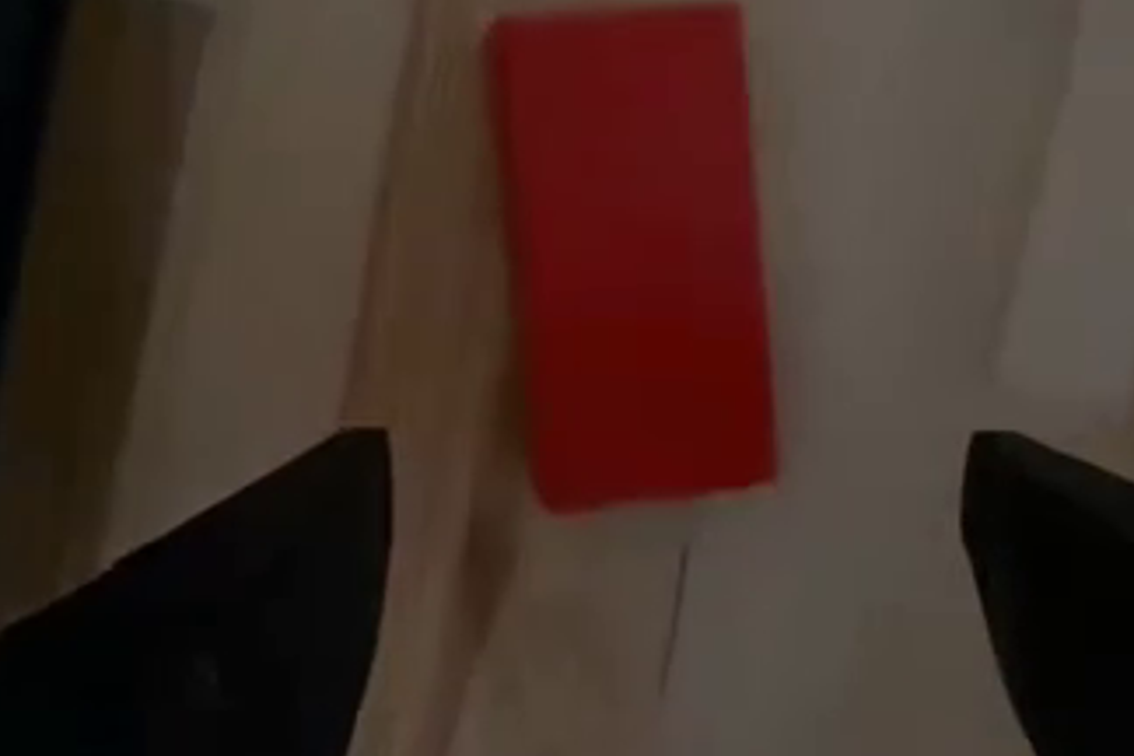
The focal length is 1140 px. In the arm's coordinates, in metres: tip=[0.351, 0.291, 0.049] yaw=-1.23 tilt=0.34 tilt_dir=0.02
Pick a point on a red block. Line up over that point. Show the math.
Red block: pixel (635, 250)
Spot straight below the gripper: (648, 438)
Gap right in the image: about -0.001 m
Gap up in the image: about 0.023 m
Image right, in the arm's axes = (cos(yaw), sin(yaw)) = (cos(-1.23), sin(-1.23)) = (0.334, -0.942)
Image up, in the arm's axes = (-sin(yaw), cos(yaw)) = (0.942, 0.334)
Move = gap right * image right + gap up * image up = -0.001 * (0.334, -0.942) + 0.023 * (0.942, 0.334) = (0.021, 0.009) m
Target = tip + move = (0.351, 0.291) + (0.021, 0.009) = (0.372, 0.300) m
Distance to move = sqrt(0.021^2 + 0.009^2) = 0.023 m
Already lined up (within 0.02 m)? 0.023 >= 0.02, so no
